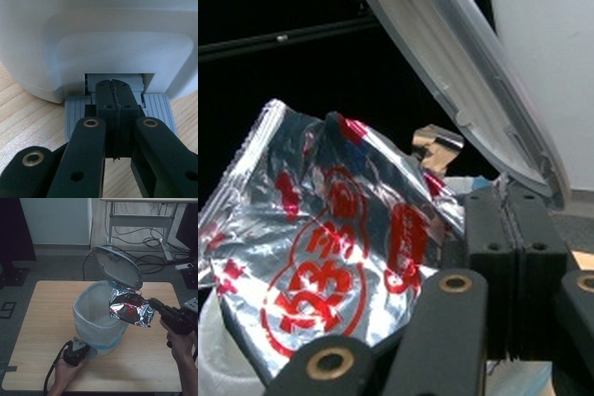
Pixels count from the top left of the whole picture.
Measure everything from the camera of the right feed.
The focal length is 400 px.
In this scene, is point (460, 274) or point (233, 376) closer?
point (460, 274)

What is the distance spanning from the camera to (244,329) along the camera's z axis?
4.21 inches

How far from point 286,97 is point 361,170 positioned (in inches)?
51.28

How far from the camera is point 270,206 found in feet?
0.458

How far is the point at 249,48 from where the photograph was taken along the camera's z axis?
125.3 centimetres

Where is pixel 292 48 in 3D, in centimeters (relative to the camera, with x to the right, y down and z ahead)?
(-32.5, -48.1, 134.4)

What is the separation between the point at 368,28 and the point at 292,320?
1.566 meters

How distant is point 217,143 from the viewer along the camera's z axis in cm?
123.6

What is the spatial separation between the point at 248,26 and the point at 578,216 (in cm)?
162.9

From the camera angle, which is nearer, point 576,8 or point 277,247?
point 277,247

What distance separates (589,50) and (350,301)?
1.864m

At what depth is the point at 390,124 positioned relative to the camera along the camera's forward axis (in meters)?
1.665

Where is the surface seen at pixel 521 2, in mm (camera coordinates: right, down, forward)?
(572, -892, 1728)

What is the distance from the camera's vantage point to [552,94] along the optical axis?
1818 millimetres

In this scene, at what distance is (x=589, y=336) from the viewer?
0.184ft

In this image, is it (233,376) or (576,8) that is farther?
(576,8)

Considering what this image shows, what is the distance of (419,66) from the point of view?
31.4 centimetres
